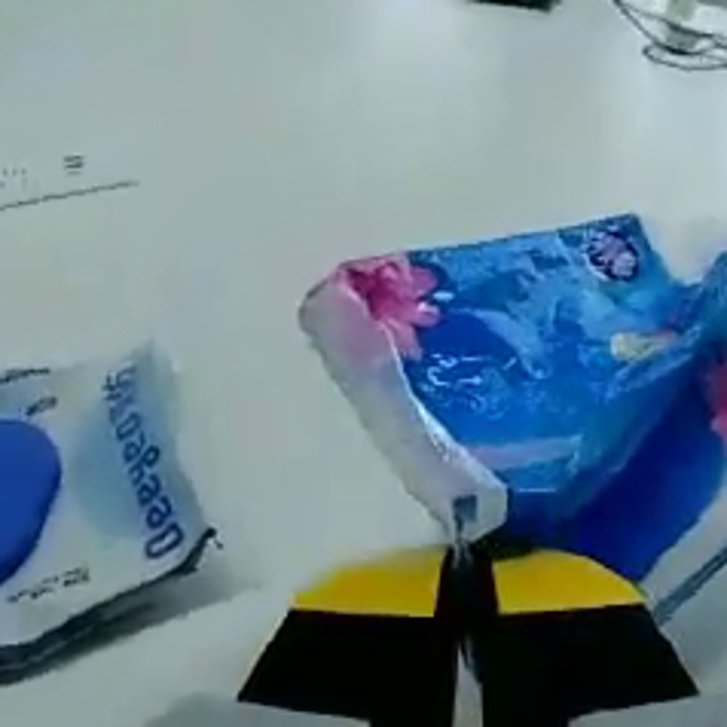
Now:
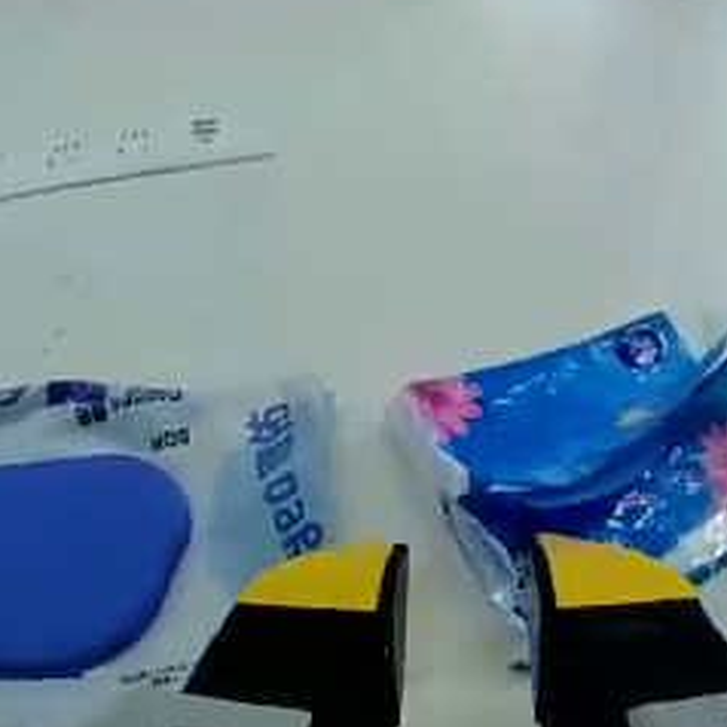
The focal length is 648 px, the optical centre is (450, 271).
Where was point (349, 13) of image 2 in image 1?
[211, 58]
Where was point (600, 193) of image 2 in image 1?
[426, 199]
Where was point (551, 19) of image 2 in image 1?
[398, 53]
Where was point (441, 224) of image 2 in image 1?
[279, 231]
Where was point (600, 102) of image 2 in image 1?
[435, 122]
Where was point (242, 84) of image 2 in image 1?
[112, 123]
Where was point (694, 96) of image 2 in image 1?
[529, 112]
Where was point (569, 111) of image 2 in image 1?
[405, 132]
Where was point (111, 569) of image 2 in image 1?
out of view
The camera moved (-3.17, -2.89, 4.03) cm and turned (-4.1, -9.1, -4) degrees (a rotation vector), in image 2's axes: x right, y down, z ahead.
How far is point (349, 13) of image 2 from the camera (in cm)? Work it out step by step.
Same point in image 1: (211, 58)
Lens distortion: too large to triangulate
Depth ≈ 50.8 cm
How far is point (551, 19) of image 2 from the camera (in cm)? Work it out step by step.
Same point in image 1: (398, 53)
Lens distortion: too large to triangulate
Depth ≈ 56.2 cm
